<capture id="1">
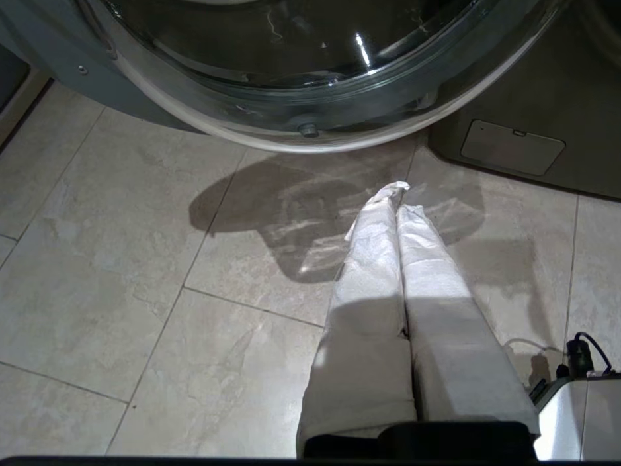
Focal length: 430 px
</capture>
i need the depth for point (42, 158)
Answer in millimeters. Roughly 959 millimeters.
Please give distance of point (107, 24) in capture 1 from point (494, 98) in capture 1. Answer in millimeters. Roughly 556 millimeters.
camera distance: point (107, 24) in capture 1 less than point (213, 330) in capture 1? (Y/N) Y.
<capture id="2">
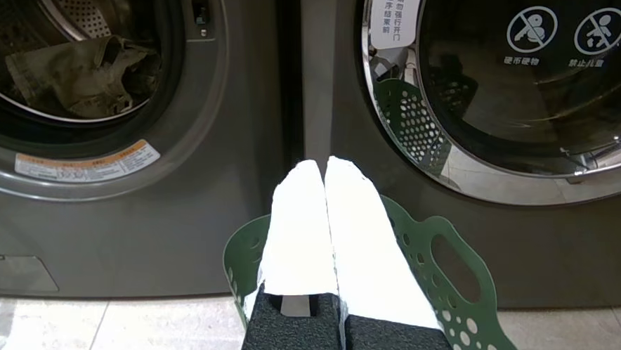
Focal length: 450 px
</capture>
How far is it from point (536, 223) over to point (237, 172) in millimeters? Roughly 492 millimeters.
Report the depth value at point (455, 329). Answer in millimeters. Roughly 628 millimeters.
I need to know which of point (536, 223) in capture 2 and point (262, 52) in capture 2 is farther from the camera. Point (536, 223) in capture 2.
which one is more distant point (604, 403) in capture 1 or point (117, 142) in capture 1 Point (117, 142) in capture 1.
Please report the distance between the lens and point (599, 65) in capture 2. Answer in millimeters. Roughly 588 millimeters.
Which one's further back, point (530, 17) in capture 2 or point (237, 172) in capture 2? Point (237, 172) in capture 2.
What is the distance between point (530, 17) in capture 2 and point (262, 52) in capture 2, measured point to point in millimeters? Roughly 332 millimeters.
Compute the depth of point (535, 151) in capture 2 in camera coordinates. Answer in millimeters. Roughly 672 millimeters.
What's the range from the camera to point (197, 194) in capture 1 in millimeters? Roughly 893 millimeters.
